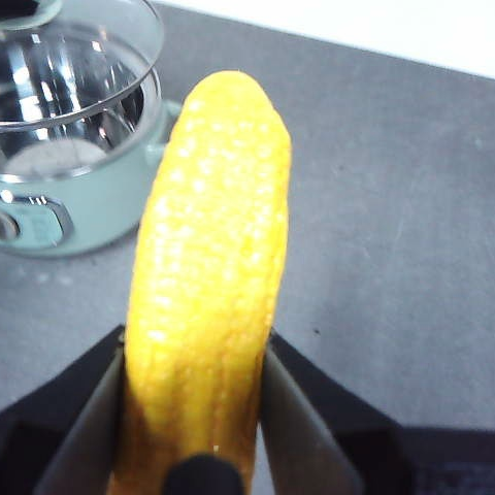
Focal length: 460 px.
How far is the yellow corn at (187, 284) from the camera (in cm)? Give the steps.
Real span ≈ 3.3 cm
Edge pixels: (133, 276), (276, 299)
Span in the image = √((276 - 133)² + (299 - 276)²) = 145 px
Depth = focal length · real span / span in the image = 460 · 3.3 / 145 = 10.5 cm
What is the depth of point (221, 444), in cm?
10.2
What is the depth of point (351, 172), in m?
0.619
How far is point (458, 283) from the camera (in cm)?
53.5
